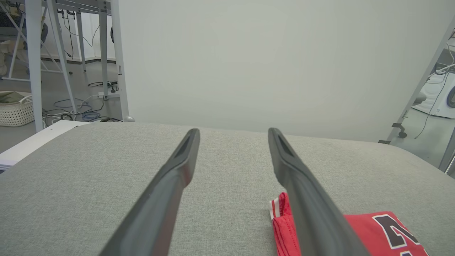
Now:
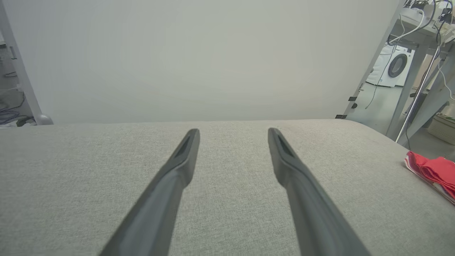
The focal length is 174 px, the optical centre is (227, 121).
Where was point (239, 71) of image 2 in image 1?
[284, 93]
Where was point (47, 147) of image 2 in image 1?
[152, 135]
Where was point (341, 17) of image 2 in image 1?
[384, 49]
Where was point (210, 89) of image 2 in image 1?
[258, 107]
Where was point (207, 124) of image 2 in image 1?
[257, 134]
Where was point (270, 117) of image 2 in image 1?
[310, 135]
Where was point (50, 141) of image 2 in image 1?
[152, 132]
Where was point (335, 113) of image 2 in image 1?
[378, 139]
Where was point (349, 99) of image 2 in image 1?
[393, 125]
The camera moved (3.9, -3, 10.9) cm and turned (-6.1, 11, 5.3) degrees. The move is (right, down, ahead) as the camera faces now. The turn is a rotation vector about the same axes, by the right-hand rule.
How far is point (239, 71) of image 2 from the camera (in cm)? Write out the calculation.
In image 1: (284, 93)
Lens distortion: small
Corrected for the turn = (284, 93) rotated by (6.1, -11, -5.3) degrees = (246, 72)
Parallax in x = 246 - 239 = 7 px, too small to triangulate
Depth ≈ 59.9 cm
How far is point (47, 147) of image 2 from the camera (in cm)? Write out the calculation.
In image 1: (152, 135)
Lens distortion: too large to triangulate
Depth ≈ 27.3 cm
